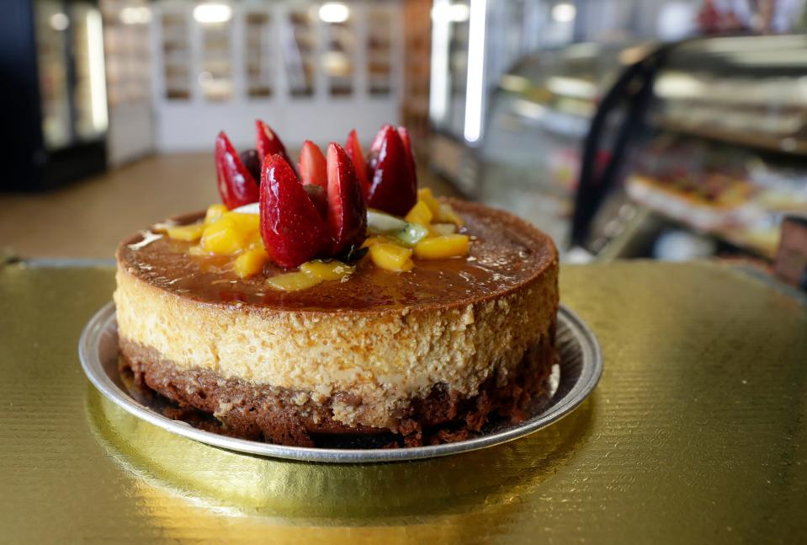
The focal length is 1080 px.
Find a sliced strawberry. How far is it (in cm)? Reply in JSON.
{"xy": [289, 216], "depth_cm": 47.6}
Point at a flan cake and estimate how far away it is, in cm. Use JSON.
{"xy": [340, 311], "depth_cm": 45.0}
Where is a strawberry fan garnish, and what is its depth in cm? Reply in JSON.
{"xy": [316, 190], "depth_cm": 49.8}
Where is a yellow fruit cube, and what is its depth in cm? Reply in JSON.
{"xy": [442, 247], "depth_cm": 53.0}
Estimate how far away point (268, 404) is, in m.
0.46
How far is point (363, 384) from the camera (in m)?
0.46
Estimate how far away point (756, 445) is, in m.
0.45
